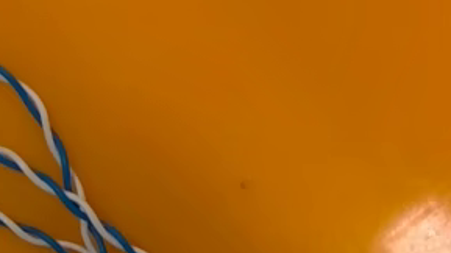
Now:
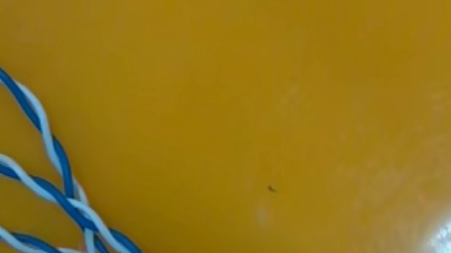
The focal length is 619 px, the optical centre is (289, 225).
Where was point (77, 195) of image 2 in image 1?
[74, 189]
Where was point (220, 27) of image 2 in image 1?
[206, 44]
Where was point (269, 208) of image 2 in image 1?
[241, 204]
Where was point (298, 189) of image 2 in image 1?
[268, 189]
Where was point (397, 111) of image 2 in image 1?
[357, 125]
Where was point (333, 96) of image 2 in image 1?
[302, 109]
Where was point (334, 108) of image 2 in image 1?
[303, 120]
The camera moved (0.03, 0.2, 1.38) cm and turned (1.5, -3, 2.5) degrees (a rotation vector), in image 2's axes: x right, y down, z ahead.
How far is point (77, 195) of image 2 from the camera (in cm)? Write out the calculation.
Same point in image 1: (74, 189)
Lens distortion: small
With the camera's turn undone = (74, 189) rotated by (-1.5, 3, -2.5) degrees = (109, 214)
Parallax in x = 109 - 77 = 32 px
Pixels from centre = 109 - 289 = -180 px
Depth = (focal length * move right - pixels from centre * move ahead) / parallax = (619 * 0.03 - (-180) * 1.38) / 32 = (18.57 - (-248.4)) / 32 = 266.97 / 32 = 8.3 cm
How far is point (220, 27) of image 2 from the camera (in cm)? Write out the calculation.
Same point in image 1: (206, 44)
Lens distortion: small
With the camera's turn undone = (206, 44) rotated by (-1.5, 3, -2.5) degrees = (232, 66)
Parallax in y = 66 - 27 = 39 px
Pixels from centre = 66 - 225 = -159 px
Depth = (focal length * move down - pixels from centre * move ahead) / parallax = (619 * 0.2 - (-159) * 1.38) / 39 = (123.8 - (-219.42)) / 39 = 343.22 / 39 = 8.8 cm
